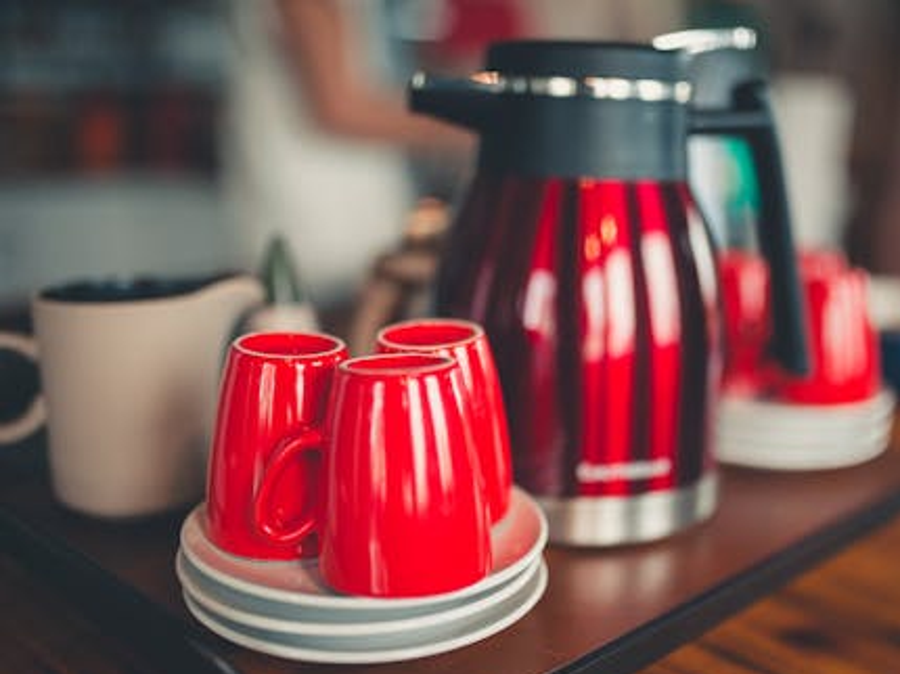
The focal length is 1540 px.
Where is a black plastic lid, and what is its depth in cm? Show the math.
Pixel: (585, 59)
Endpoints: (488, 55), (683, 65)
Span in pixels = sqrt((683 - 488)**2 + (65 - 55)**2) = 195 px
True span ~ 8.1 cm
Distance from the camera = focal length * true span / span in pixels = 1540 * 8.1 / 195 = 64.0 cm
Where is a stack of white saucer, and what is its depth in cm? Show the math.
Pixel: (356, 620)
Endpoints: (189, 603), (545, 587)
Span in pixels = sqrt((545 - 189)**2 + (603 - 587)**2) = 356 px
True span ~ 13.0 cm
Distance from the camera = focal length * true span / span in pixels = 1540 * 13.0 / 356 = 56.2 cm
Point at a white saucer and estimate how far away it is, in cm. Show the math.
Pixel: (331, 605)
Endpoints: (201, 576), (541, 551)
Span in pixels = sqrt((541 - 201)**2 + (576 - 551)**2) = 341 px
True span ~ 12.5 cm
Distance from the camera = focal length * true span / span in pixels = 1540 * 12.5 / 341 = 56.5 cm
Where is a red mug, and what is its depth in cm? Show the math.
Pixel: (392, 480)
Endpoints: (388, 354), (396, 595)
Span in pixels = sqrt((396 - 388)**2 + (595 - 354)**2) = 241 px
True span ~ 8.6 cm
Distance from the camera = focal length * true span / span in pixels = 1540 * 8.6 / 241 = 55.0 cm
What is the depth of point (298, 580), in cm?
56.6
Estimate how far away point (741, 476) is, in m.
0.784
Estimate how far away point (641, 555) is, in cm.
67.7
